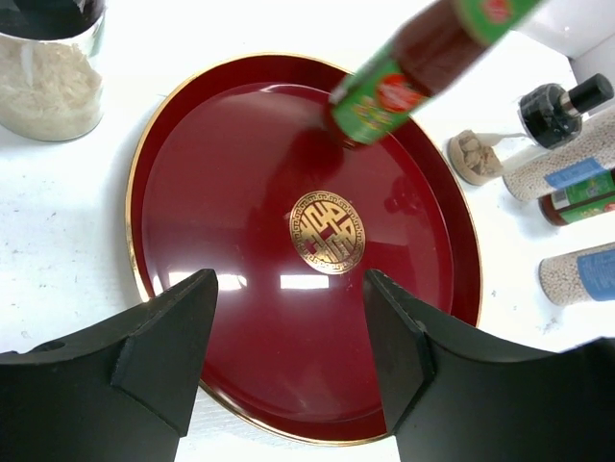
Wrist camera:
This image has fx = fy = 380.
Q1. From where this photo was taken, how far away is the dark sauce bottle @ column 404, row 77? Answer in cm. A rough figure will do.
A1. About 24 cm.

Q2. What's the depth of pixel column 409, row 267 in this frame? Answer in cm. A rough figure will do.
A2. About 33 cm.

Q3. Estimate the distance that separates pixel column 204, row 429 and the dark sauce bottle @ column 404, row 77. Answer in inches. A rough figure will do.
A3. About 10 in.

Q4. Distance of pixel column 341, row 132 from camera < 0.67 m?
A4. Yes.

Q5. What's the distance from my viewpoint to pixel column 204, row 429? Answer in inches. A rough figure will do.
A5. About 9 in.

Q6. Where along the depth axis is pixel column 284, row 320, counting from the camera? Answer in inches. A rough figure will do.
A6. About 10 in.

